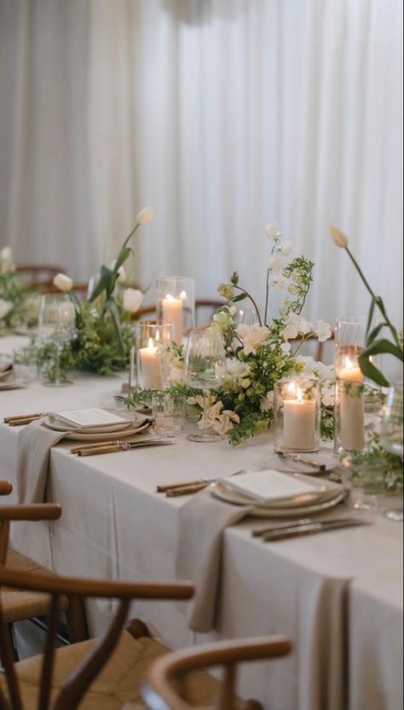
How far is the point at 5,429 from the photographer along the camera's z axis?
8.38 feet

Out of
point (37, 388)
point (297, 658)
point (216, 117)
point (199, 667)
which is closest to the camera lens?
point (199, 667)

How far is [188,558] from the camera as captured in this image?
1788 mm

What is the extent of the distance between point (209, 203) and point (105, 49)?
1.34m

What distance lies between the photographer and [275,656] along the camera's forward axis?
1.32m

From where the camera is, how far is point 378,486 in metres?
1.83

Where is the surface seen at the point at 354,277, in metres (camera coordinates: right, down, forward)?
(0.76, -0.39, 4.93)

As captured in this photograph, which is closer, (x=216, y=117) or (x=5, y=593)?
(x=5, y=593)

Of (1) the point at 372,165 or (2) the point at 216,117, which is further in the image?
(2) the point at 216,117

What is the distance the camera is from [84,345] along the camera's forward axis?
10.7ft

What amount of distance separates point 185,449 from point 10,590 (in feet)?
1.66

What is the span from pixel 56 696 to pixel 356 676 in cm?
52

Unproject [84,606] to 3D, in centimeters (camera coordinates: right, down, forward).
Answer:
(-27, 58, 227)

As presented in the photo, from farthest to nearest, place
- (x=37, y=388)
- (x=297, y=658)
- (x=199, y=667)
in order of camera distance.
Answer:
(x=37, y=388) > (x=297, y=658) > (x=199, y=667)

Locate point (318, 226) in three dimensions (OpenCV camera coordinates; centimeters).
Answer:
(60, -66, 509)

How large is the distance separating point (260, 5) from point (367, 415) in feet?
11.8

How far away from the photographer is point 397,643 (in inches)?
56.1

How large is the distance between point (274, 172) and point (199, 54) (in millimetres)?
925

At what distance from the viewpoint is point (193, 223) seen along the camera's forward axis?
19.3 feet

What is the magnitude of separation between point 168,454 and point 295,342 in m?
2.53

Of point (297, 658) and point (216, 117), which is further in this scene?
point (216, 117)

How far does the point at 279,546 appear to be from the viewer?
5.45 ft

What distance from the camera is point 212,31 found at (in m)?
5.59
